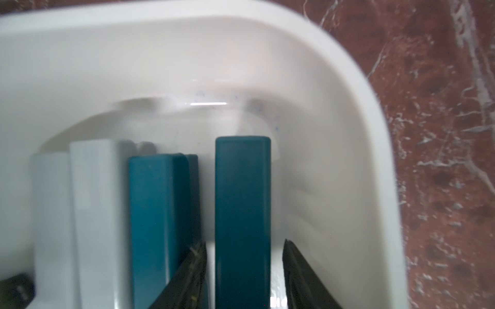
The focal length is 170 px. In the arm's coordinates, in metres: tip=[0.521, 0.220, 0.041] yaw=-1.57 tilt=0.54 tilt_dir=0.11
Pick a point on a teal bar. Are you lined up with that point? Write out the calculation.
Teal bar: at (246, 277)
Where the gripper would land: (244, 251)
Offset right in the picture ≈ 0.002 m
Offset up in the picture ≈ -0.006 m
Picture right, in the arm's axes = (cos(yaw), sin(yaw)) = (cos(-1.57), sin(-1.57)) = (0.001, -1.000)
Picture up, in the arm's axes = (-sin(yaw), cos(yaw)) = (1.000, 0.001)
Move = offset right × picture right + offset up × picture up = 0.002 × (0.001, -1.000) + (-0.006) × (1.000, 0.001) = (-0.006, -0.002) m
Goal = tip + move = (0.521, 0.220) + (-0.006, -0.002) = (0.515, 0.218) m
Length of the move = √((-0.006)² + (-0.002)²) = 0.006 m
Lined up (within 0.02 m)? 0.006 < 0.02, so yes
